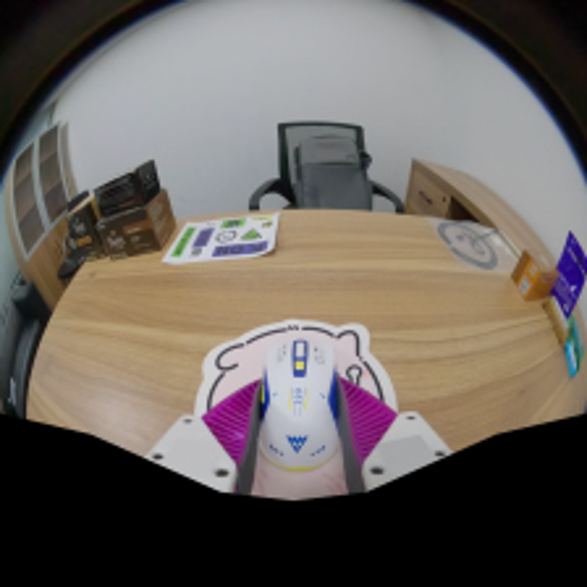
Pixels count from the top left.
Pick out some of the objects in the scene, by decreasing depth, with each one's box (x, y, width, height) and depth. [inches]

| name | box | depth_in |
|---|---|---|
| black office chair | [249, 121, 155, 91] | 35.5 |
| gray backpack | [294, 136, 78, 74] | 34.1 |
| wooden cabinet | [406, 160, 150, 105] | 31.8 |
| white sticker sheet | [162, 212, 118, 53] | 15.2 |
| purple card | [212, 241, 55, 16] | 14.2 |
| brown cardboard box | [97, 189, 79, 70] | 13.6 |
| pink cartoon mouse pad | [194, 320, 204, 181] | 8.7 |

